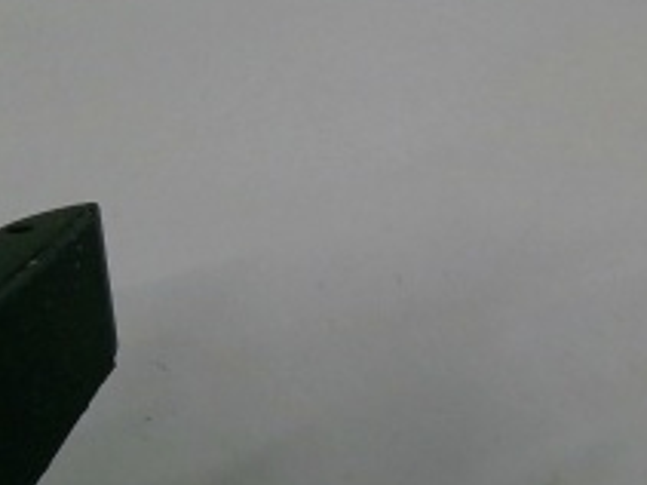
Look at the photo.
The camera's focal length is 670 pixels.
- Estimate, in the real 3D scene, the distance from the spot at (x=390, y=425) to the spot at (x=369, y=256). (Unit: millimetres) Tell me briefly.
- Approximately 39 millimetres.
- The spot at (x=56, y=62) or the spot at (x=446, y=329): which one is nearer the camera? Tell me briefly.
- The spot at (x=446, y=329) is closer.
- What's the camera depth reading for the spot at (x=369, y=256) in millimetres? Tell me briefly.
- It's about 150 millimetres away.
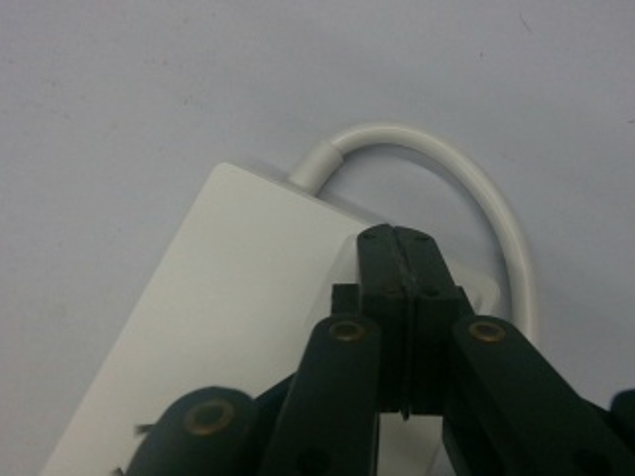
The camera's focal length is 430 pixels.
- Estimate, in the real 3D scene, the distance from the power strip located at (x=233, y=288) to the spot at (x=457, y=379). (Unit: millimetres) Tell me briefly.
- Approximately 65 millimetres.
- The spot at (x=524, y=133) or the power strip located at (x=233, y=288): which one is nearer the camera? Tell me briefly.
- The power strip located at (x=233, y=288) is closer.
- What's the camera depth reading for the spot at (x=596, y=116) in millimetres? Tell me briefly.
- It's about 138 millimetres away.
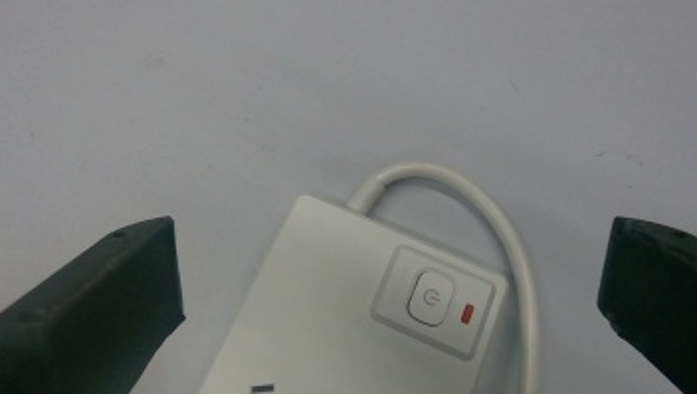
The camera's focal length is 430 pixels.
- Estimate, in the real 3D scene, the distance from the red light located at (x=468, y=315) to the strip located at (x=325, y=343). (Unit: millimetres) Tell me briefly.
- Approximately 50 millimetres.
- The spot at (x=620, y=189) or the strip located at (x=325, y=343): which one is nearer the camera? Tell me briefly.
- The strip located at (x=325, y=343) is closer.
- What's the camera depth reading for the red light located at (x=468, y=315) in millimetres? Tell me briefly.
- It's about 149 millimetres away.
